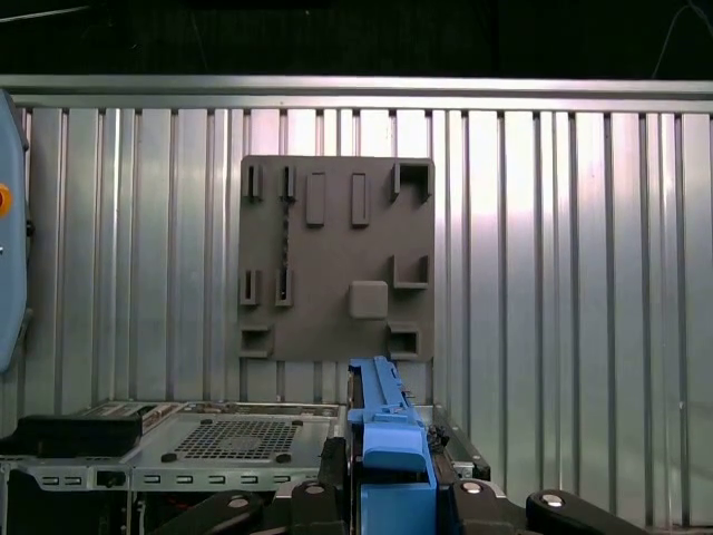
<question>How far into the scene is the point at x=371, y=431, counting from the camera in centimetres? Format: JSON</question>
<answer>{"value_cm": 12.9}</answer>
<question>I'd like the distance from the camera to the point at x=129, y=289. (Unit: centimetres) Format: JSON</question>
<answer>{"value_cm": 46.7}</answer>
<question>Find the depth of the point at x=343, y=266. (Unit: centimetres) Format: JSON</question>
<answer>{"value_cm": 46.3}</answer>
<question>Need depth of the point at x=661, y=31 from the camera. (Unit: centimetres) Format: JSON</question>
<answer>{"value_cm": 133.1}</answer>
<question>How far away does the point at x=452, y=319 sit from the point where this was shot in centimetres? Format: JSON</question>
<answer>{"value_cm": 47.3}</answer>
